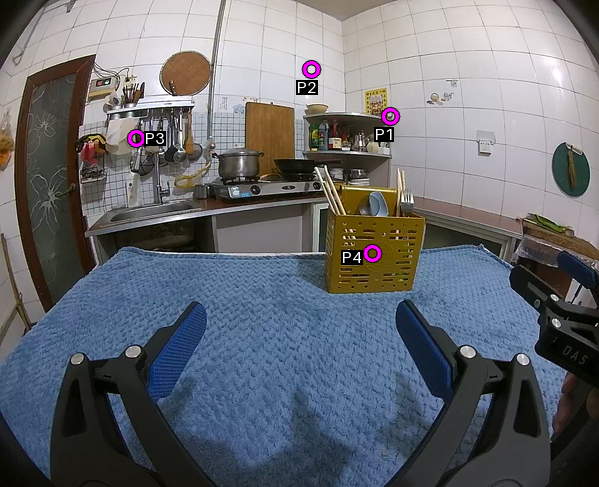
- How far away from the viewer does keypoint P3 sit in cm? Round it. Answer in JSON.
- {"answer_cm": 108}
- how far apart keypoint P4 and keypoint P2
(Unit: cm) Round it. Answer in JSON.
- {"answer_cm": 207}
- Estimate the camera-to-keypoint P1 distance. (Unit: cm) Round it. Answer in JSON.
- {"answer_cm": 168}
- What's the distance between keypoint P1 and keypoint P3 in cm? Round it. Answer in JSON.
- {"answer_cm": 194}
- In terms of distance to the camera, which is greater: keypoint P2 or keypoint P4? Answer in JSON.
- {"answer": "keypoint P2"}
